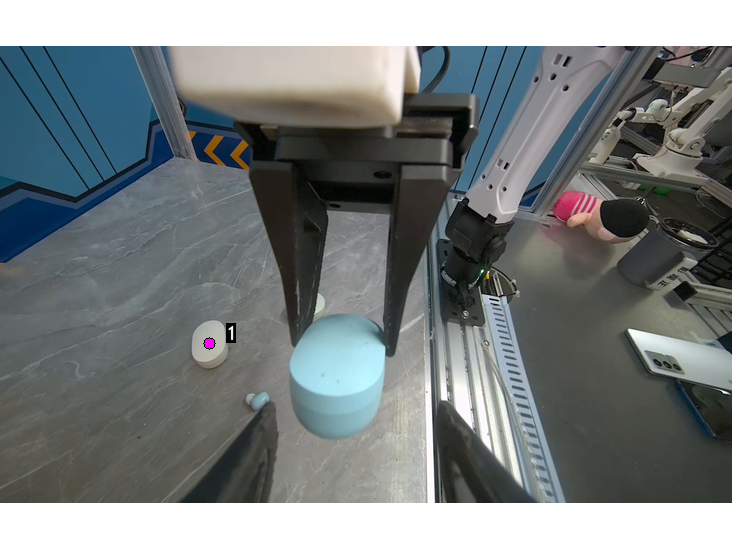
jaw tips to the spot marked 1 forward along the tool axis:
202 mm.
